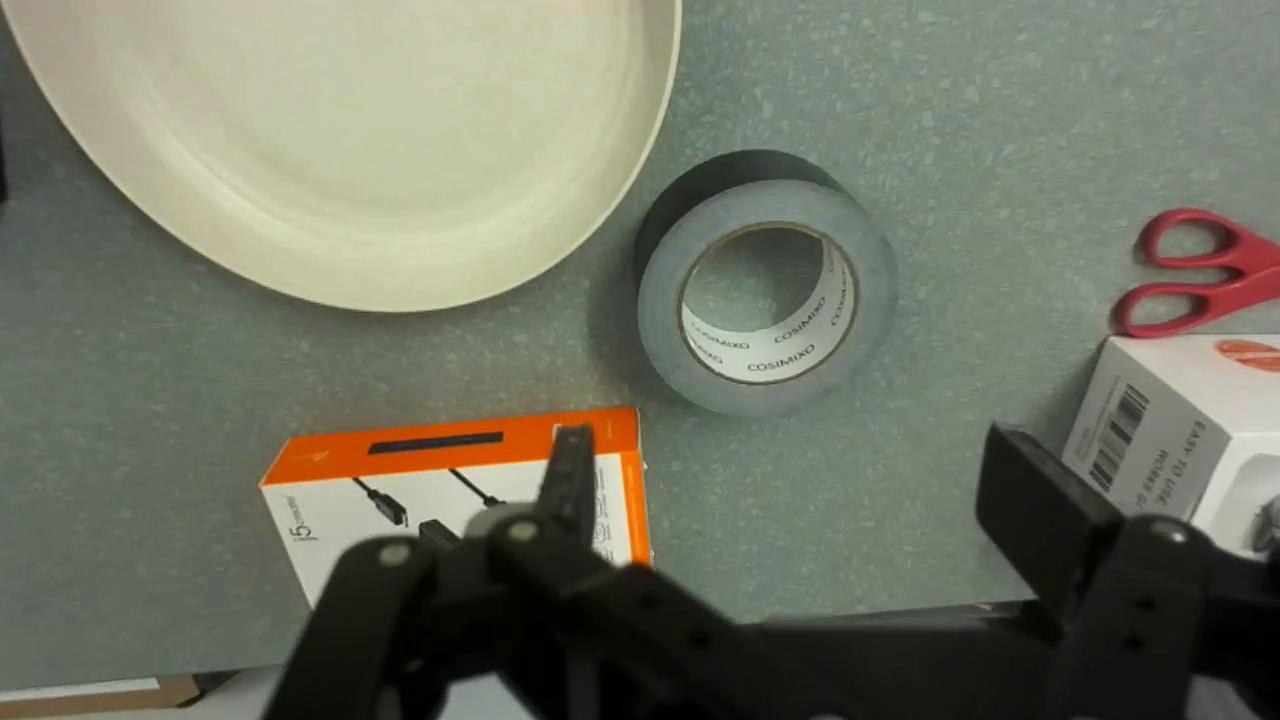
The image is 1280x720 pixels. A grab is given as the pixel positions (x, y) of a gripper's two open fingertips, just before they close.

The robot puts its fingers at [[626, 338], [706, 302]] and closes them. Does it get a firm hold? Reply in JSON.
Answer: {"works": true}

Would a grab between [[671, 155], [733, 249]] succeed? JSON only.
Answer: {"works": true}

